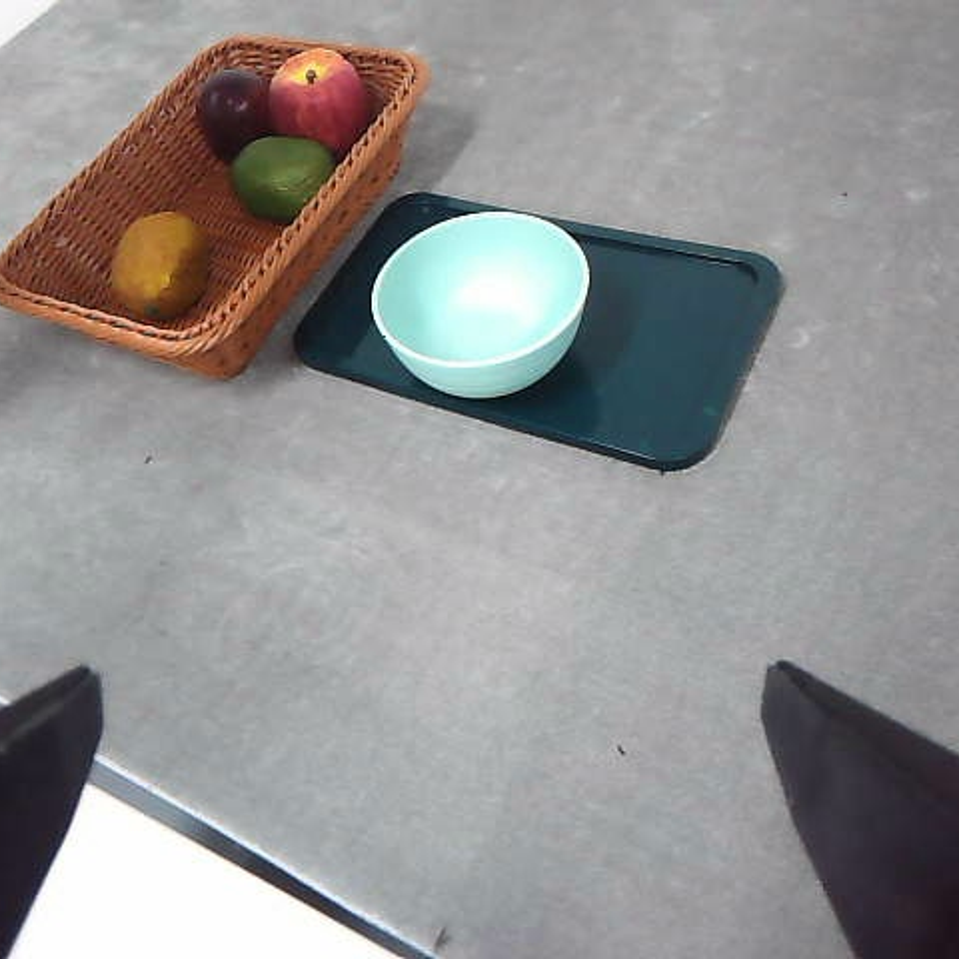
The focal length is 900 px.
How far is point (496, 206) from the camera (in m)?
0.619
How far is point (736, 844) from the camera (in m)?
0.366
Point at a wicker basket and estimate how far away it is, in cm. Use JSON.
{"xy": [78, 250], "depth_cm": 61.6}
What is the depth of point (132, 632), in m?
0.474
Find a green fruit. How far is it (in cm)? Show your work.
Location: (282, 176)
Edge pixels: (245, 207), (313, 139)
Size in pixels = sqrt((313 - 245)**2 + (207 - 139)**2) = 96 px
Actual size ~ 6.4 cm
Depth = focal length * actual size / size in pixels = 900 * 6.4 / 96 = 60.0 cm
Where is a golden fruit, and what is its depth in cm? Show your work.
Location: (160, 262)
Edge pixels: (110, 267), (208, 267)
Size in pixels = 208 - 110 = 98 px
Actual size ~ 6.2 cm
Depth = focal length * actual size / size in pixels = 900 * 6.2 / 98 = 56.9 cm
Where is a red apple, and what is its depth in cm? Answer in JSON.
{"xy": [314, 88], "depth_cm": 60.0}
